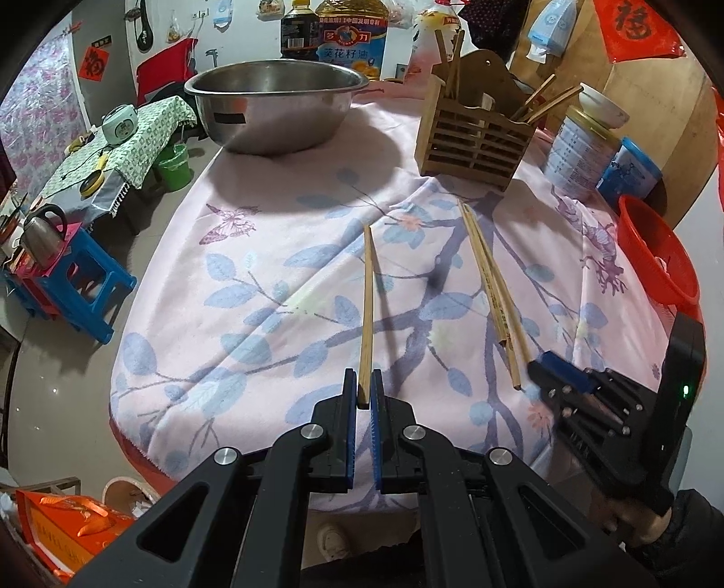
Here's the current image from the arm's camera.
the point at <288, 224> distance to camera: 27.2 centimetres.
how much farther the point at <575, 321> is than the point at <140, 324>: 6.1 centimetres.
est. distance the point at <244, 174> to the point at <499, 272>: 32.8 centimetres.
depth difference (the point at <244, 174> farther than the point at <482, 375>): 9.7 centimetres.
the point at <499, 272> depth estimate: 26.9 centimetres.
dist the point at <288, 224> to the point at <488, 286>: 21.2 centimetres.
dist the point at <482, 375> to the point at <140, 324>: 29.9 centimetres.
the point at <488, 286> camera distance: 25.6 centimetres.
